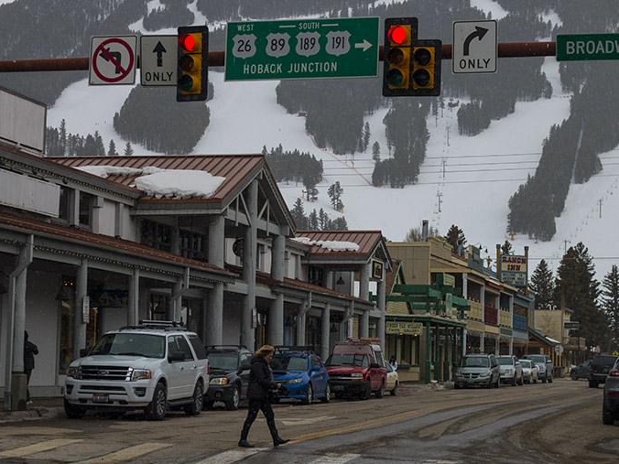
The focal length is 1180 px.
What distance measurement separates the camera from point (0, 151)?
104 feet

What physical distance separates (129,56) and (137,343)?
7433 millimetres

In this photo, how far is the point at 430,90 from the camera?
18.8 m

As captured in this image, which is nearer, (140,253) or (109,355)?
(109,355)

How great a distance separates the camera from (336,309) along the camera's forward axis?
5518 centimetres

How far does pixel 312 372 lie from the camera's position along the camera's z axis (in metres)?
35.1

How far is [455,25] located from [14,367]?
12.2m

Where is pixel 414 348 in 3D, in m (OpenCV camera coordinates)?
(6.80, 7.54, 76.31)

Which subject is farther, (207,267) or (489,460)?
(207,267)

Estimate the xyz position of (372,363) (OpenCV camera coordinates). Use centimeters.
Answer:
(224, 471, 4207)

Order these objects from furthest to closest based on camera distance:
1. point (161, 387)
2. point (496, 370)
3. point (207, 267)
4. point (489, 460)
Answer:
point (496, 370)
point (207, 267)
point (161, 387)
point (489, 460)

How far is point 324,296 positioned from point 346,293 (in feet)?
41.9

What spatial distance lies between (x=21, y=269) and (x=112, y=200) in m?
13.3

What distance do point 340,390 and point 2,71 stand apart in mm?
21684

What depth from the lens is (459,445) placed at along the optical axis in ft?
66.6

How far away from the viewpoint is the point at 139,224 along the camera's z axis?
40973 millimetres

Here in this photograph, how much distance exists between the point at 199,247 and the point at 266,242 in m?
7.46

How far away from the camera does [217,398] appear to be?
29996mm

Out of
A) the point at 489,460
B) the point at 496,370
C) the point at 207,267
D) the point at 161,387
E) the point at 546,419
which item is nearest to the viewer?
the point at 489,460

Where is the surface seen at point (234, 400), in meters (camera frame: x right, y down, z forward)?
(-1.91, 4.32, 30.24)

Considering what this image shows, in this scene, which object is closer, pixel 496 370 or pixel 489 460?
pixel 489 460

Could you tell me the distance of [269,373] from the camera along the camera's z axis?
19.0 metres

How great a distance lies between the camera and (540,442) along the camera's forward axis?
2181 centimetres
